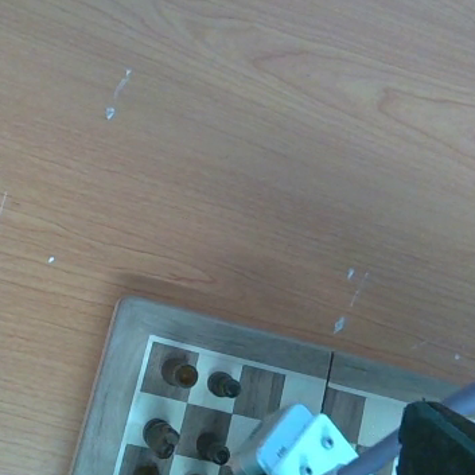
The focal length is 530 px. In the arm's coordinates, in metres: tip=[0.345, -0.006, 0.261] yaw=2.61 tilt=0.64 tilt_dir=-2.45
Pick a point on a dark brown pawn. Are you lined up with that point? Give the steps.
Dark brown pawn: at (160, 437)
Going straight down, the gripper lands at: (84, 360)
Error right in the image: about 0.039 m
Error up in the image: about -0.040 m
Image right, in the arm's axes = (cos(yaw), sin(yaw)) = (cos(2.61), sin(2.61)) = (-0.862, 0.507)
Image up, in the arm's axes = (-sin(yaw), cos(yaw)) = (-0.507, -0.862)
Move = error right * image right + error up * image up = 0.039 * (-0.862, 0.507) + (-0.040) * (-0.507, -0.862) = (-0.013, 0.054) m
Goal = tip + move = (0.345, -0.006) + (-0.013, 0.054) = (0.332, 0.048) m
Distance to move = sqrt((-0.013)^2 + 0.054^2) = 0.056 m
Lined up (within 0.02 m)? 0.056 >= 0.02, so no
